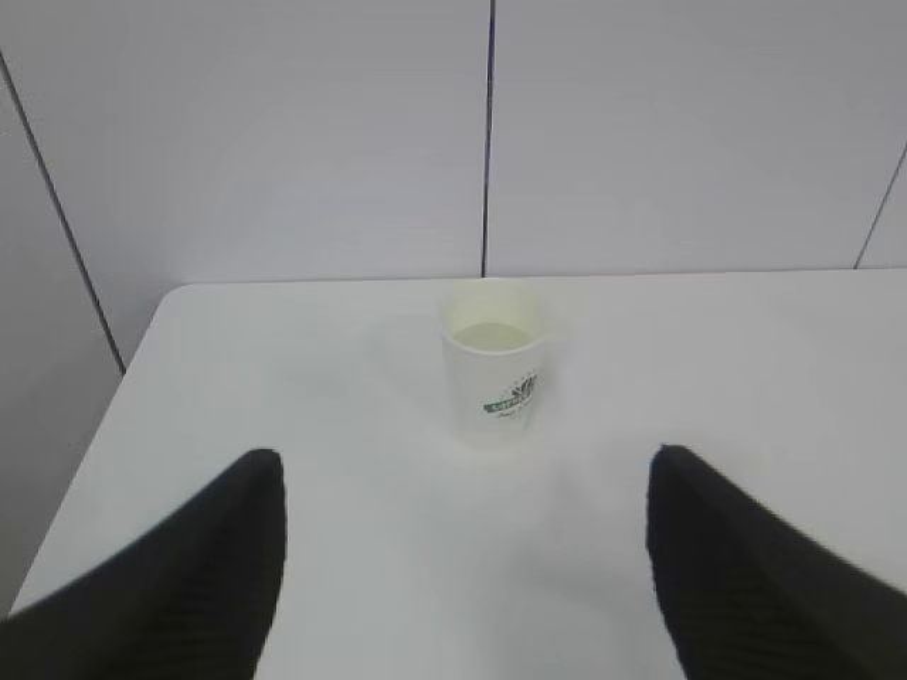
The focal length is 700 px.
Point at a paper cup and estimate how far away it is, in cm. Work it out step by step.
Location: (492, 319)
Edge pixels: (487, 280), (505, 442)
Apparent size = sqrt((505 - 487)^2 + (442 - 280)^2) = 163 px
Actual size: about 12.4 cm
Distance from the camera = focal length * actual size / apparent size = 700 * 12.4 / 163 = 53.3 cm
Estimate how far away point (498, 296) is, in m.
0.527
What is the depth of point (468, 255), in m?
0.721
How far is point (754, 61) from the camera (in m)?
0.600
